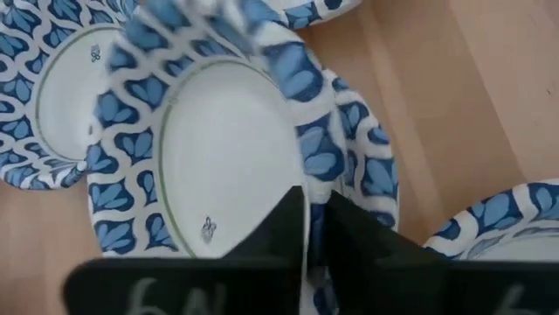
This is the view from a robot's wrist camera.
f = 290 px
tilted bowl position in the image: x=217, y=148
